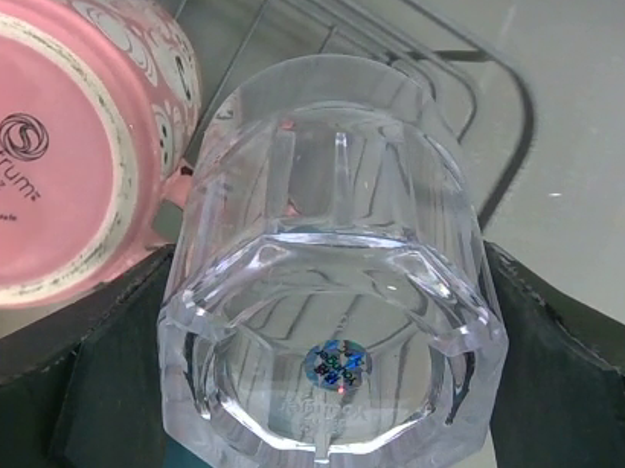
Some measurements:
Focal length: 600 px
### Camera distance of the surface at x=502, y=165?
It's roughly 298 mm from the lens.

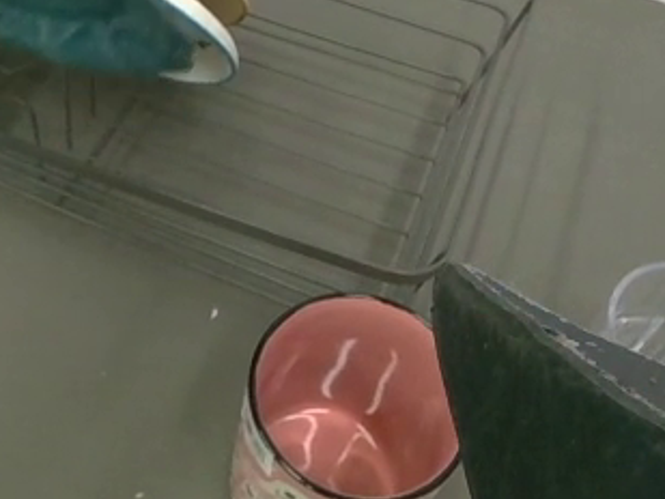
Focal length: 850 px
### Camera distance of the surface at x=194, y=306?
It's roughly 472 mm from the lens.

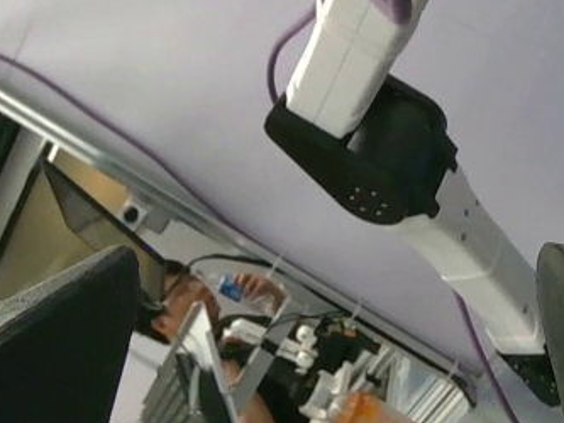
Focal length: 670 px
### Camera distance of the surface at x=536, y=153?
It's roughly 868 mm from the lens.

